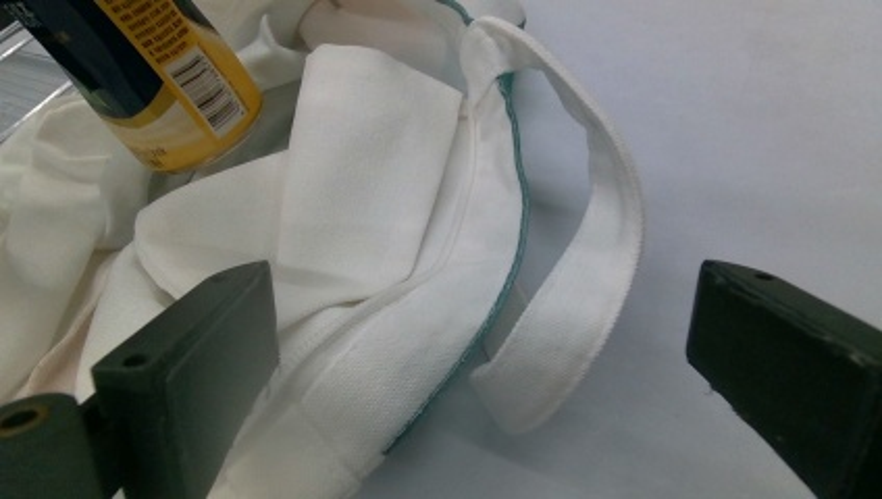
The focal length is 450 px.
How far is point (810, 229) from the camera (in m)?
0.17
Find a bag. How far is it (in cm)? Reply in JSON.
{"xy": [381, 213], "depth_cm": 17.2}
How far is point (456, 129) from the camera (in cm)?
18.7
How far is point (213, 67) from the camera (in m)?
0.17
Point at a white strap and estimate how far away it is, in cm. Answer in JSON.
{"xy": [527, 379], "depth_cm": 12.4}
